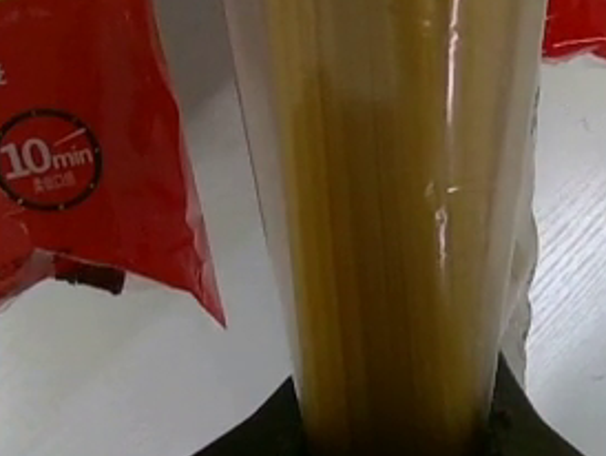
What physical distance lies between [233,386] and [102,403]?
4.4cm

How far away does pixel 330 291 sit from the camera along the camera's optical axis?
0.099 m

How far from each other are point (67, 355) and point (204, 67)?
0.106 meters

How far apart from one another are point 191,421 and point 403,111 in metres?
0.236

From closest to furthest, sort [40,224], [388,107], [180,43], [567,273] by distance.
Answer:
[388,107] < [40,224] < [180,43] < [567,273]

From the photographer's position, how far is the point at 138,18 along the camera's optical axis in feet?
0.663

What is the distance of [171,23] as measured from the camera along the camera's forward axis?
30.5 cm

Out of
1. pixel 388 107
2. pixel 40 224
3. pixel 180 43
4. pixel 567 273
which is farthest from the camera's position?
pixel 567 273

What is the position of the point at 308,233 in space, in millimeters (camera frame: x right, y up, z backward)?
(1, -1, -99)

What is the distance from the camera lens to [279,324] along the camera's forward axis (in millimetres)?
319

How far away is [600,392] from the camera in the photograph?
1.179ft

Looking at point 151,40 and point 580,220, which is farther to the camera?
point 580,220

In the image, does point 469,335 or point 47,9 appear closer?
point 469,335

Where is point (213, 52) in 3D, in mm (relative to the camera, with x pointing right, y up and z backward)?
(-30, 60, -309)

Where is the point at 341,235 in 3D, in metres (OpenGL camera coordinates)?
(0.004, -0.001, -0.096)

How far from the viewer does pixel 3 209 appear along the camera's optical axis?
0.187 m

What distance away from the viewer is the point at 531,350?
349mm

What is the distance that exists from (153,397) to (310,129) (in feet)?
0.744

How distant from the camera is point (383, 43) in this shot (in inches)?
3.59

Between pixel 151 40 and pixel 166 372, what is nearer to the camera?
pixel 151 40

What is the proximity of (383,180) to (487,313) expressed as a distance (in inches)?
0.87

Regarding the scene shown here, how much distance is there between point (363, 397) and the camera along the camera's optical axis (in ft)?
0.327
